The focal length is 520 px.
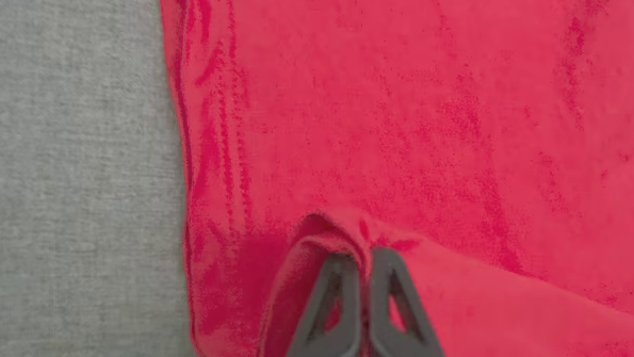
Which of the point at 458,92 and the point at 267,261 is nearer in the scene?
the point at 267,261

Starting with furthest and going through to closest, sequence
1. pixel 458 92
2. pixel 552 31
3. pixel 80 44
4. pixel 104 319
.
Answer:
pixel 552 31 → pixel 458 92 → pixel 80 44 → pixel 104 319

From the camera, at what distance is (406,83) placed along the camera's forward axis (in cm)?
19.3

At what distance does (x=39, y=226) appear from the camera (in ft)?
0.460

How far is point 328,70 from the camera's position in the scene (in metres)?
0.184

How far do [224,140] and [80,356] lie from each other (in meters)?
0.070

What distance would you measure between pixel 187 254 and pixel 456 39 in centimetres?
13.3

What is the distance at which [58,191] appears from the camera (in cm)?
14.4

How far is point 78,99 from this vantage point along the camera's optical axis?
0.155m

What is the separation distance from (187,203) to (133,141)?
2.3 cm

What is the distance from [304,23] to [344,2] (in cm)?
2.1

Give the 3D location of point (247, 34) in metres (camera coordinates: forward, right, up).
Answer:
(0.177, -0.022, 0.046)

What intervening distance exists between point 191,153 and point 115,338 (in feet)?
0.178

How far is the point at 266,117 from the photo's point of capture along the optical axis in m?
0.169

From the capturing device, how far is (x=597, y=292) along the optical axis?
0.632 feet

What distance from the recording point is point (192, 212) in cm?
15.1

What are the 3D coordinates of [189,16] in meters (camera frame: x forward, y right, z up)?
(0.169, -0.038, 0.049)

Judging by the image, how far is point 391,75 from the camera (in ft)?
0.631

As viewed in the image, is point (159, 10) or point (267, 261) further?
point (159, 10)

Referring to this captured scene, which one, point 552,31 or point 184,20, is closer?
point 184,20

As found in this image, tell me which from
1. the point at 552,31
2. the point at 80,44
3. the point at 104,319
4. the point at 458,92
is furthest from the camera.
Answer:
the point at 552,31

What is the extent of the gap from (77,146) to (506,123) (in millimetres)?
149

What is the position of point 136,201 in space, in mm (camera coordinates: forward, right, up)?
(150, -49, -7)
